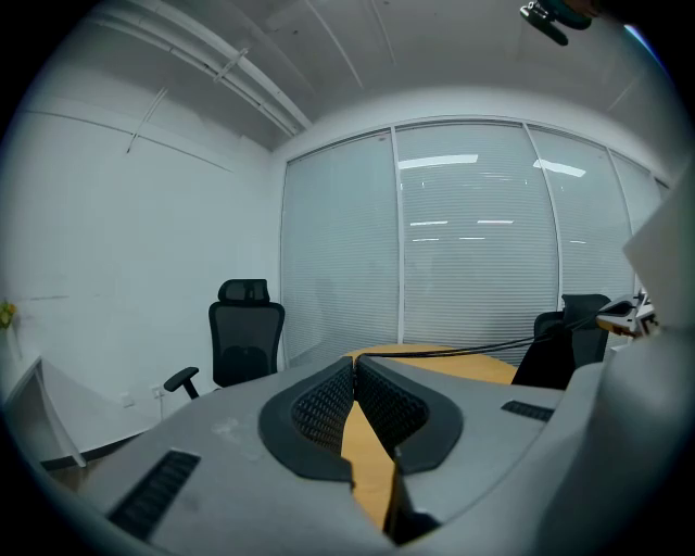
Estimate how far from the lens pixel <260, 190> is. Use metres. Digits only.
1.332
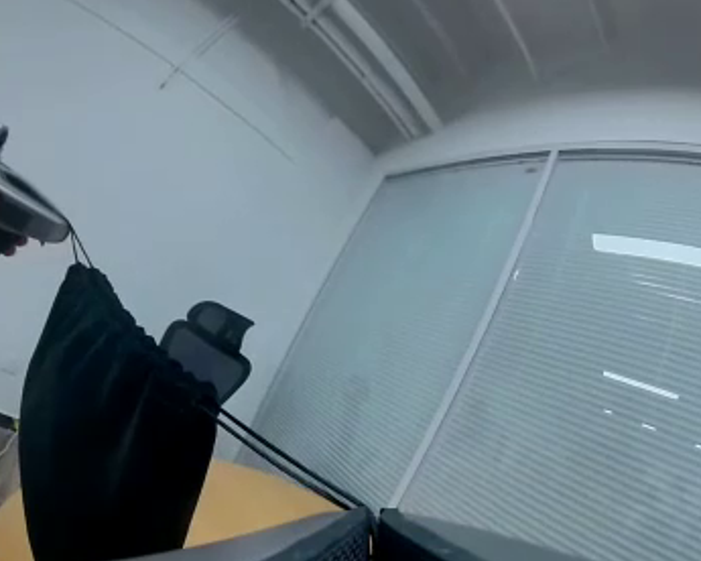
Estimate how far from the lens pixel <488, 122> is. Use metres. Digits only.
1.543
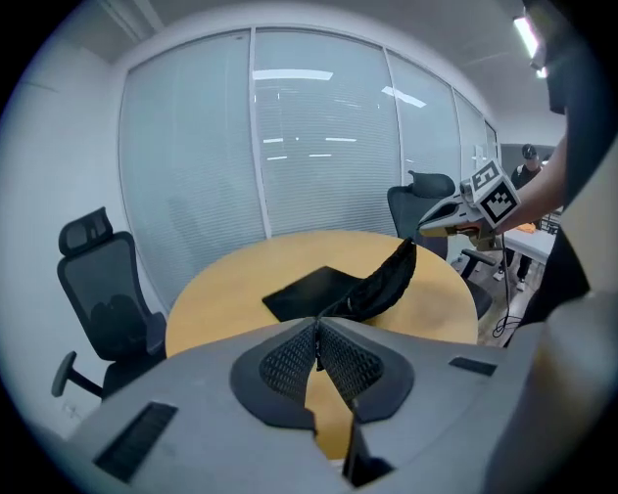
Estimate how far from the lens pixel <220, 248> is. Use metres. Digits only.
0.903
